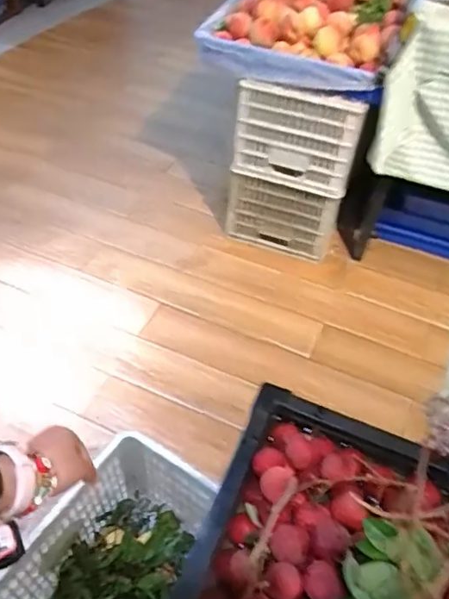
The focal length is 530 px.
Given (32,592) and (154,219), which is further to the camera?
(154,219)

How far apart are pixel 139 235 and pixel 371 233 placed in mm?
716

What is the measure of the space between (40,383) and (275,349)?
2.115ft

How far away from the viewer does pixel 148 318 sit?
4.955 feet

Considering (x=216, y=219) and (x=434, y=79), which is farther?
(x=216, y=219)

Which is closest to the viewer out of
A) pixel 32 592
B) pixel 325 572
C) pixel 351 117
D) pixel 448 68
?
pixel 325 572

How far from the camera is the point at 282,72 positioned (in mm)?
1292

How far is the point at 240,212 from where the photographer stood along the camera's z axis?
1.665 meters

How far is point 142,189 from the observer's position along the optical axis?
1897 mm

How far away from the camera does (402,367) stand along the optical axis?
1431mm

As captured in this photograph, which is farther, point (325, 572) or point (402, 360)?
point (402, 360)

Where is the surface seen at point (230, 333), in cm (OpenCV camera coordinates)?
(1.7, 9.9, 152.3)

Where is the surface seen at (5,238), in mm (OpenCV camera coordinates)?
(-689, -192, 1658)

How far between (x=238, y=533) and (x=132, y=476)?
69.1 cm

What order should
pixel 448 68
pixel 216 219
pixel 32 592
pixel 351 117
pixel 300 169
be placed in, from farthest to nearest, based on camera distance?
pixel 216 219, pixel 300 169, pixel 351 117, pixel 448 68, pixel 32 592

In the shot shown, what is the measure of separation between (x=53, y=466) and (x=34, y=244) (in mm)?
1290

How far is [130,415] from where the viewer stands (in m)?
1.342

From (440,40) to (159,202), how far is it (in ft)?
3.292

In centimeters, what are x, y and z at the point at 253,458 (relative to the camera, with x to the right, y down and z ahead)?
(2.8, 15.2, 50.7)

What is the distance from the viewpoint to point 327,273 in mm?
1647

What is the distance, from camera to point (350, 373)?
144.2 cm

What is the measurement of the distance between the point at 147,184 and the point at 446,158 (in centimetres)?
100.9

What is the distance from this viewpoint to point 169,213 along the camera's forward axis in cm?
182.9
